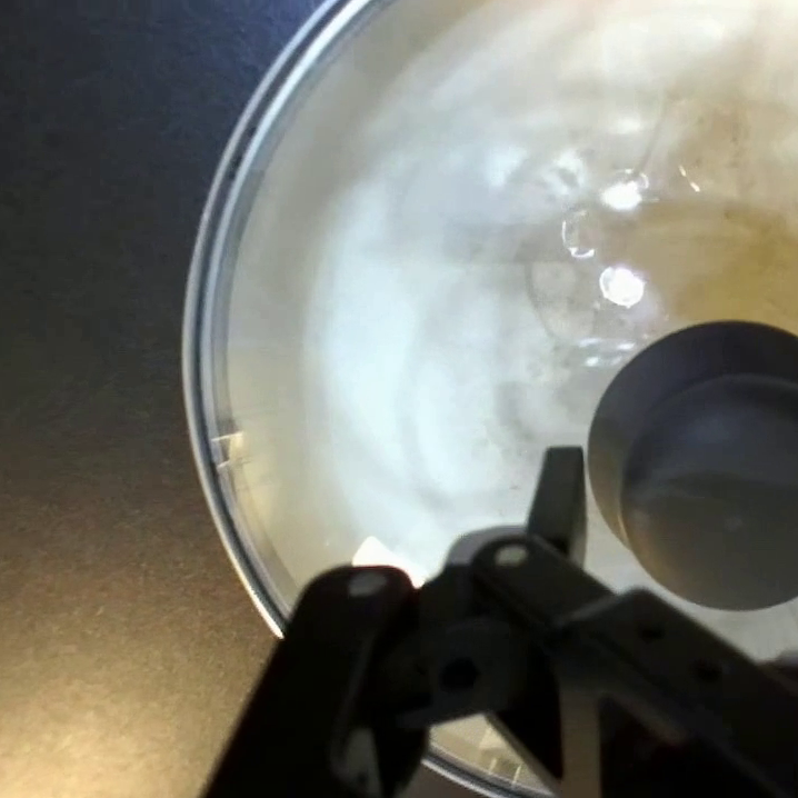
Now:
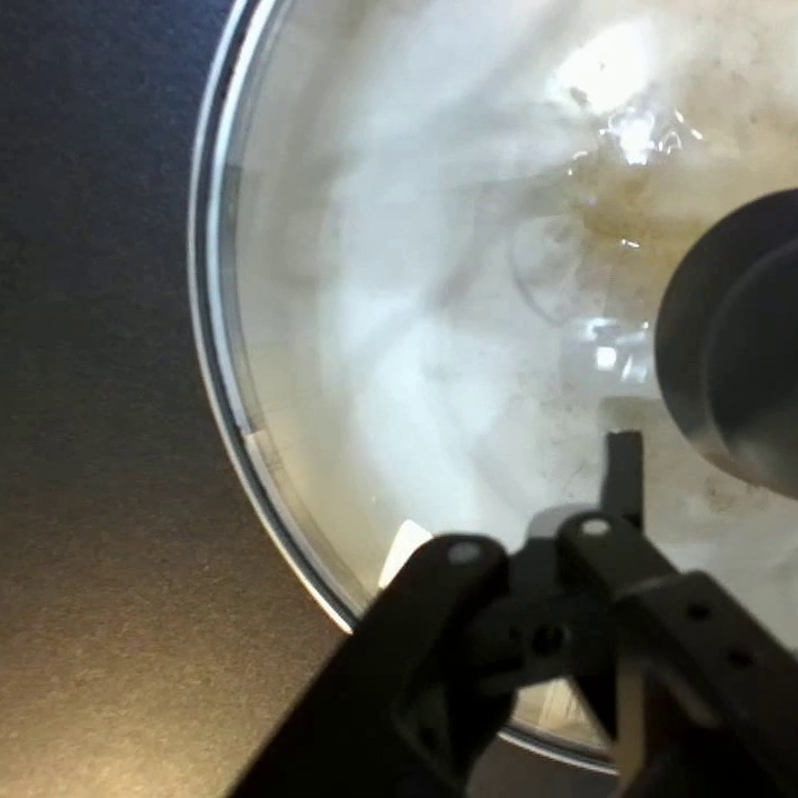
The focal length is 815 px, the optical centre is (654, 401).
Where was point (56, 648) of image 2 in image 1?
[34, 622]
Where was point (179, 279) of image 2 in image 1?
[184, 302]
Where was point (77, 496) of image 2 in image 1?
[69, 486]
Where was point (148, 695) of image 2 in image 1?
[114, 674]
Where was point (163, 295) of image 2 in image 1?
[168, 314]
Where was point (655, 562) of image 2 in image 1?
on the gripper
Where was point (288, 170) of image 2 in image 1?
[292, 220]
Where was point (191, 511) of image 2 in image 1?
[173, 512]
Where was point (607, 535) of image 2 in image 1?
on the gripper
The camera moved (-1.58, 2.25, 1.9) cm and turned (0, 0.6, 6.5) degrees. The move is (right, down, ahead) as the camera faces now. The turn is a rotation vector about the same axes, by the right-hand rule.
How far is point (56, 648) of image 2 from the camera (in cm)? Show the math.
In image 1: (34, 622)
Lens distortion: small
With the camera's turn undone = (34, 622) rotated by (0, -0.6, -6.5) degrees = (50, 694)
Parallax in y = 694 − 648 = 46 px
Pixels from centre = 694 − 401 = 293 px
Depth = (focal length × move down − pixels from centre × move ahead) / parallax = (815 × 2.25 − 293 × 1.9) / 46 = (1833.75 − 556.7) / 46 = 1277.05 / 46 = 27.8 cm
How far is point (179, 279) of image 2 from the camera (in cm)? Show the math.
In image 1: (184, 302)
Lens distortion: small
With the camera's turn undone = (184, 302) rotated by (0, -0.6, -6.5) degrees = (164, 356)
Parallax in y = 356 − 279 = 77 px
Pixels from centre = 356 − 401 = -45 px
Depth = (focal length × move down − pixels from centre × move ahead) / parallax = (815 × 2.25 − (-45) × 1.9) / 77 = (1833.75 − (-85.5)) / 77 = 1919.25 / 77 = 24.9 cm
